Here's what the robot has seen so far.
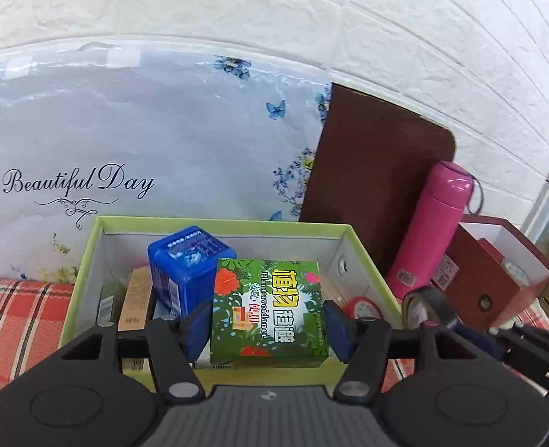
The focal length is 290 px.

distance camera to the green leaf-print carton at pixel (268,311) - 5.3 inches.
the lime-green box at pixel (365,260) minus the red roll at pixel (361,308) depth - 1.7 inches.
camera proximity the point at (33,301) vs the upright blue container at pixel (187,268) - The upright blue container at pixel (187,268).
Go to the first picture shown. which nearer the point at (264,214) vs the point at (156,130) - The point at (156,130).
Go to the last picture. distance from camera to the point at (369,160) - 11.9 inches.
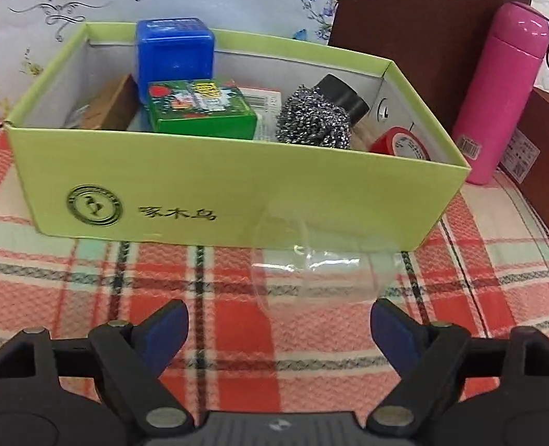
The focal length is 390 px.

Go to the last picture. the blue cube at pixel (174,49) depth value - 9.4 inches.
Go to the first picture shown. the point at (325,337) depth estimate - 5.0 inches.
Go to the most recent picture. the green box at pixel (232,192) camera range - 8.4 inches.
